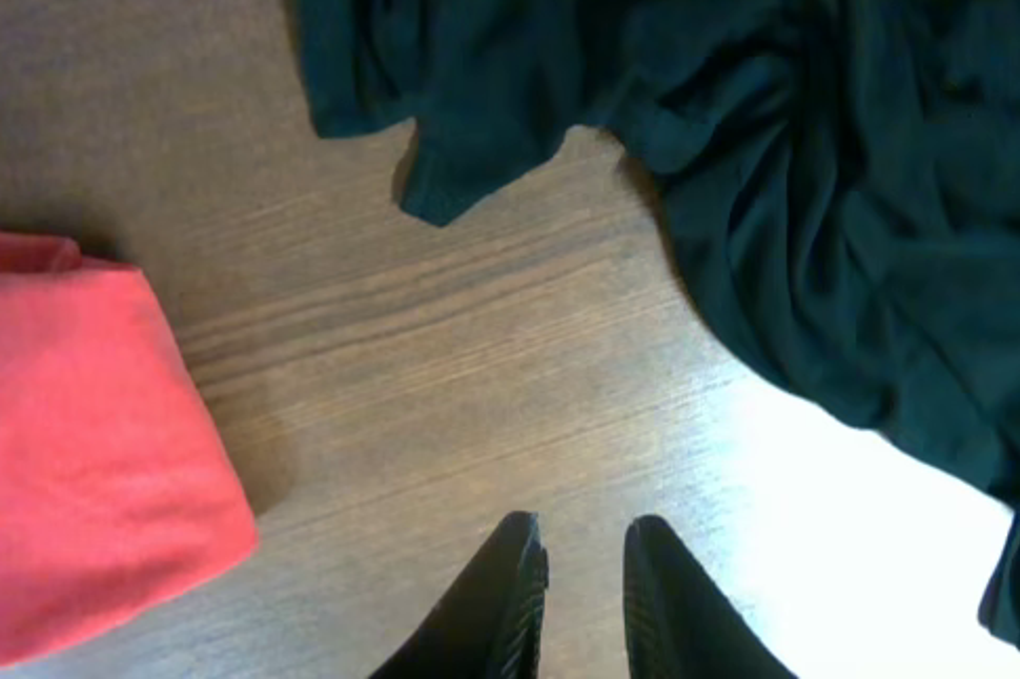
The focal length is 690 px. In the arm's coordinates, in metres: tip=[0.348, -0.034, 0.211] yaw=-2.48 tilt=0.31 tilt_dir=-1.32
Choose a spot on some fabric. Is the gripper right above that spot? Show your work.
Fabric: pixel (85, 518)
Going straight down, the gripper lands at: (521, 307)
Gap right in the picture ≈ -0.168 m
Gap up in the picture ≈ -0.073 m
Picture right, in the arm's axes = (cos(yaw), sin(yaw)) = (cos(-2.48), sin(-2.48)) = (-0.789, -0.614)
Picture up, in the arm's axes = (-sin(yaw), cos(yaw)) = (0.614, -0.789)
Move = gap right × picture right + gap up × picture up = -0.168 × (-0.789, -0.614) + (-0.073) × (0.614, -0.789) = (0.088, 0.161) m
Goal = tip + move = (0.348, -0.034) + (0.088, 0.161) = (0.436, 0.127) m
Length of the move = √(0.088² + 0.161²) = 0.183 m
Lined up (within 0.02 m)? 0.183 ≥ 0.02, so no
